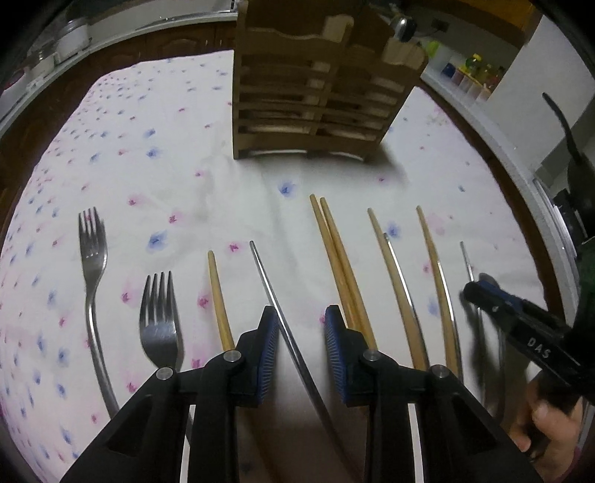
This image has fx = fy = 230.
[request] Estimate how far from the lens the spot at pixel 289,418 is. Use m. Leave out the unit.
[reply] 0.109
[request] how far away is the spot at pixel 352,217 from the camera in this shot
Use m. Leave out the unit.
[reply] 0.181
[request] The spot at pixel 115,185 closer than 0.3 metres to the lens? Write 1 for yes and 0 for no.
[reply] 1
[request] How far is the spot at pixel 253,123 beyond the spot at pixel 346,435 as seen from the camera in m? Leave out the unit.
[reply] 0.049
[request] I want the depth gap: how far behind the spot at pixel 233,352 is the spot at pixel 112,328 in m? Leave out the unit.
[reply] 0.026
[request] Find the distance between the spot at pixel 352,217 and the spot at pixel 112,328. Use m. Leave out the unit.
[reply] 0.196
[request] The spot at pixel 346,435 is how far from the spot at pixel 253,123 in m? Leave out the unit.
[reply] 0.233
